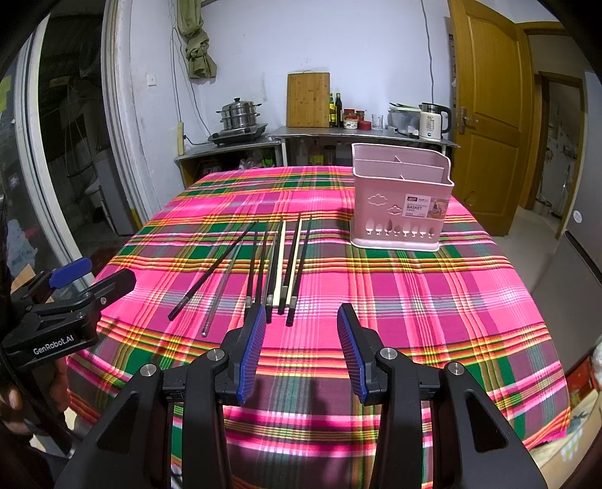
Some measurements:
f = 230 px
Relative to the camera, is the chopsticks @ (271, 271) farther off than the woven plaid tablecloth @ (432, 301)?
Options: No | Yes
Yes
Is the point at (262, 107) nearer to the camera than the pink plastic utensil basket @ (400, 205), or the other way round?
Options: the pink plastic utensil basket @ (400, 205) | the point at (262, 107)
the pink plastic utensil basket @ (400, 205)
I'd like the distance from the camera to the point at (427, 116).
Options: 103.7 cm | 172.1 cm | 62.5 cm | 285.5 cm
103.7 cm
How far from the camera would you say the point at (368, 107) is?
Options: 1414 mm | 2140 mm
1414 mm
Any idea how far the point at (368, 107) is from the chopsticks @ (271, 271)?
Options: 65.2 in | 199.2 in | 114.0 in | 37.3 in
65.2 in
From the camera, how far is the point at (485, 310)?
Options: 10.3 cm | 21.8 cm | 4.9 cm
21.8 cm
